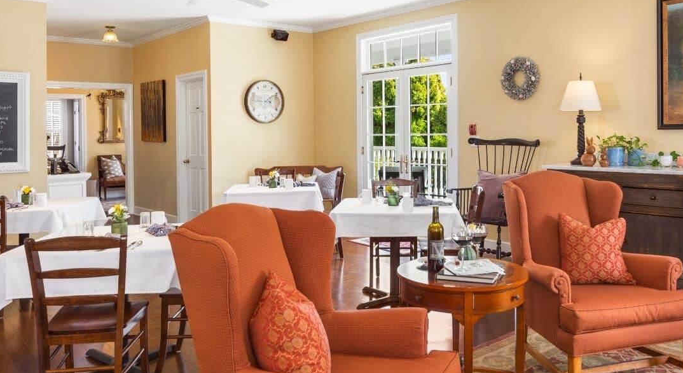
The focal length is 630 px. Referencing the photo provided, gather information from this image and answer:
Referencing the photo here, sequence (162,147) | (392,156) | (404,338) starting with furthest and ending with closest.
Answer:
1. (162,147)
2. (392,156)
3. (404,338)

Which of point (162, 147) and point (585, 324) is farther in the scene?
point (162, 147)

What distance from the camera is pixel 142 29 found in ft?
28.8

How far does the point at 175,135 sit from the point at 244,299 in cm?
717

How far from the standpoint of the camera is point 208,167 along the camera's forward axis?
794 cm

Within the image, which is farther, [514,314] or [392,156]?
[392,156]

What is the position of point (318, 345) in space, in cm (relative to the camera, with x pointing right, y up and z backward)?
(-7, -49, -195)

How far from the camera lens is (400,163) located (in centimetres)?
721

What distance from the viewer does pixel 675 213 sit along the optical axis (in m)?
4.36

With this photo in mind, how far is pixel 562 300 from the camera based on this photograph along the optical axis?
2842mm

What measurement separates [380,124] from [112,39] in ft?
11.9

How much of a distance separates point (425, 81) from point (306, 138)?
218cm

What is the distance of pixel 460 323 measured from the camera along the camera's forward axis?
265cm

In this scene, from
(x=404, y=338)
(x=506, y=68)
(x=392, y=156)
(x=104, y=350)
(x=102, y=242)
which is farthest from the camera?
(x=392, y=156)

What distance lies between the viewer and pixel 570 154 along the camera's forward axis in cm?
568

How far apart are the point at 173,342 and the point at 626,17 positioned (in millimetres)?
4403

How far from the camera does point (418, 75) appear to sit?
7.26 meters

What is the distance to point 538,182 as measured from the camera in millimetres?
3436

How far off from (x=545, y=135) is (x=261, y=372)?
4.68 meters

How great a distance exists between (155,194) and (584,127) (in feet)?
21.1

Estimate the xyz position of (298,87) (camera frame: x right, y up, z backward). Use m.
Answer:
(-0.58, 1.35, -8.58)

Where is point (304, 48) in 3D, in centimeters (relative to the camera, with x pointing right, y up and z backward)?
(-49, 189, -863)

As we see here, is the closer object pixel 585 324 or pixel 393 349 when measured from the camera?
pixel 393 349
